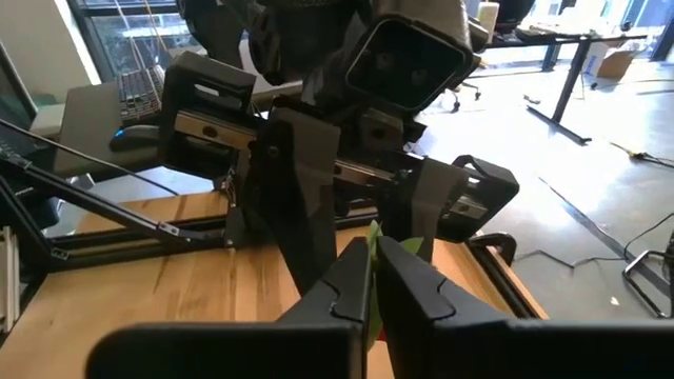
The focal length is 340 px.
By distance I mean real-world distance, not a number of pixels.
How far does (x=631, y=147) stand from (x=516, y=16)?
1.396m

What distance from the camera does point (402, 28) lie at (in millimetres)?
138

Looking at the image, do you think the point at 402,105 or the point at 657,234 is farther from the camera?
the point at 657,234

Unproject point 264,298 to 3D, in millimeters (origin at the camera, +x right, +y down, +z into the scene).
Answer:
(-123, 170, 528)

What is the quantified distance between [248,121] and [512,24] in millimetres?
2747

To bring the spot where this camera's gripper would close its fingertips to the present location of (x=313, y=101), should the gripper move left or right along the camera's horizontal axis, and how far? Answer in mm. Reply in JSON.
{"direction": "left", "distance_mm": 27}

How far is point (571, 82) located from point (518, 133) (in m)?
0.581

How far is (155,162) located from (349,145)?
0.752 meters

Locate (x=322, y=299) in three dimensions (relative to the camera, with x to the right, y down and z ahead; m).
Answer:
(-0.004, 0.021, 0.064)

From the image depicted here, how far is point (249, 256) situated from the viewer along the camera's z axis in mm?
601

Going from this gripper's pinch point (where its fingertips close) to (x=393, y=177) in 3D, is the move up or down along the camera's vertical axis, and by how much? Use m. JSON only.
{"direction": "up", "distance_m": 0.025}

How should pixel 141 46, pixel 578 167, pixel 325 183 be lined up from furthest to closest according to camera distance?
pixel 141 46 → pixel 578 167 → pixel 325 183

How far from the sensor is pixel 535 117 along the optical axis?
316.1 centimetres

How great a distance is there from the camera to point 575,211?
6.704ft

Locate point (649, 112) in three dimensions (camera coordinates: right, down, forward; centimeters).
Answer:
(288.2, -72.9, 318.4)

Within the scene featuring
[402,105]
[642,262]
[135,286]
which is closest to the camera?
[402,105]

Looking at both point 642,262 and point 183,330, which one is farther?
point 642,262

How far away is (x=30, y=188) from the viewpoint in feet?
1.711

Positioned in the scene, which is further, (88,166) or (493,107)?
(493,107)

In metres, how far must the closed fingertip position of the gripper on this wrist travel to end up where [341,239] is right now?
0.528

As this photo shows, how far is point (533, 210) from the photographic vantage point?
205.8cm

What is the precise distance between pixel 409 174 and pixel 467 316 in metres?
0.113

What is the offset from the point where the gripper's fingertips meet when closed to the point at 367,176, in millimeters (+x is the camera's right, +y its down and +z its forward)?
(1, -25, 66)

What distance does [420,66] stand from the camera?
151 millimetres

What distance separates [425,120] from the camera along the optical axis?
306.6 centimetres

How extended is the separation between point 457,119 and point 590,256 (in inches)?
68.35

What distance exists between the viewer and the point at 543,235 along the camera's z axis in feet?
6.149
